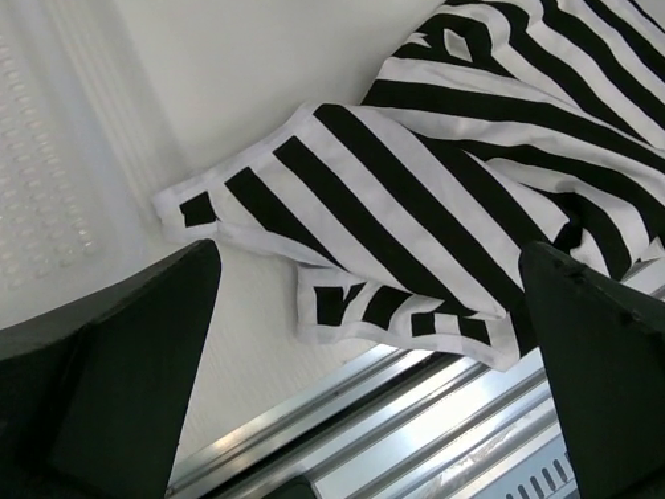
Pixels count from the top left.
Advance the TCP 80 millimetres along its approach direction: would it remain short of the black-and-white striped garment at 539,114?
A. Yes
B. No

A.

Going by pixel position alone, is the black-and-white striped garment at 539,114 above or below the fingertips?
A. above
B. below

A.

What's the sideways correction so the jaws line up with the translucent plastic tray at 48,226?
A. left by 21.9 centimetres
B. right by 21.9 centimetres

A.

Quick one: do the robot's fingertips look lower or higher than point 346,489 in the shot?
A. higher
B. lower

A.

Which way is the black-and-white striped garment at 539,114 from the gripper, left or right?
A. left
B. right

B.

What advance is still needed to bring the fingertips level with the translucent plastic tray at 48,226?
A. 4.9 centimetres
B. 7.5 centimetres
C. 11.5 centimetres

C.

